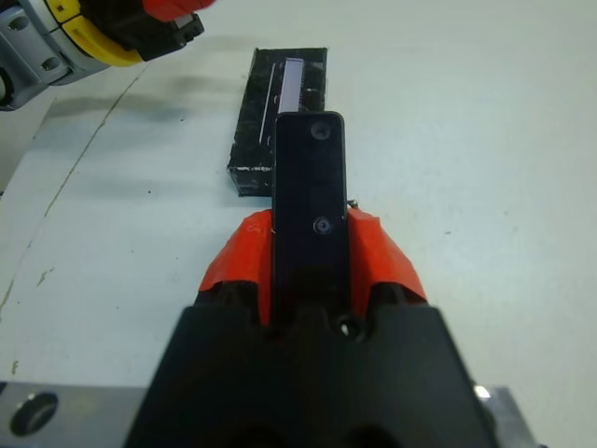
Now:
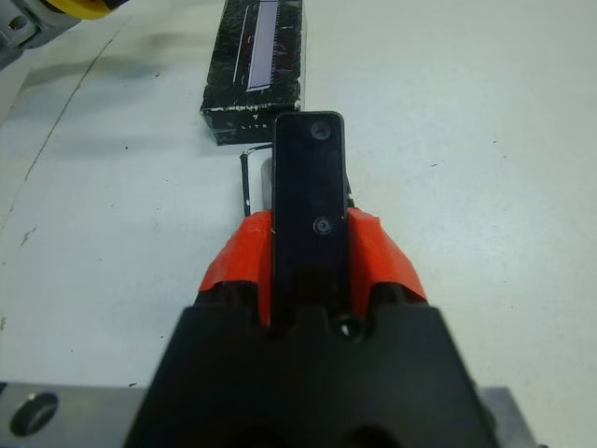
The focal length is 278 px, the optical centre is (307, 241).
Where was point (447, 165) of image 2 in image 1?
[459, 234]
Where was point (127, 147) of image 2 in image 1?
[150, 191]
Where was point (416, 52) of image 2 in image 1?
[431, 117]
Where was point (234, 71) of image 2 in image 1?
[260, 131]
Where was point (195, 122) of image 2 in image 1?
[218, 171]
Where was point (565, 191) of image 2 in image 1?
[572, 268]
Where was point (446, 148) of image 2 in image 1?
[459, 217]
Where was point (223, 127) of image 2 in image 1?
[247, 183]
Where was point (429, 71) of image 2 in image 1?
[444, 137]
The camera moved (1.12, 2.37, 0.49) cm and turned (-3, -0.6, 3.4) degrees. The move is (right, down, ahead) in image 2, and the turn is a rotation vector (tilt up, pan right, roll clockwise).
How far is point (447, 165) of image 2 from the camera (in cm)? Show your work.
Same point in image 1: (459, 234)
Lens distortion: small
With the camera's turn undone = (459, 234) rotated by (3, 0.6, -3.4) degrees = (462, 210)
Shift in y = 210 - 165 = 45 px
Pixels from centre = 210 - 241 = -31 px
Depth = (focal length * move down - pixels from centre * move ahead) / shift = (278 * 2.37 - (-31) * 0.49) / 45 = (658.86 - (-15.19)) / 45 = 674.05 / 45 = 15.0 cm
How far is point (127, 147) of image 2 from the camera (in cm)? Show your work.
Same point in image 1: (150, 191)
Lens distortion: small
With the camera's turn undone = (150, 191) rotated by (3, 0.6, -3.4) degrees = (149, 186)
Shift in y = 186 - 147 = 39 px
Pixels from centre = 186 - 241 = -55 px
Depth = (focal length * move down - pixels from centre * move ahead) / shift = (278 * 2.37 - (-55) * 0.49) / 39 = (658.86 - (-26.95)) / 39 = 685.81 / 39 = 17.6 cm
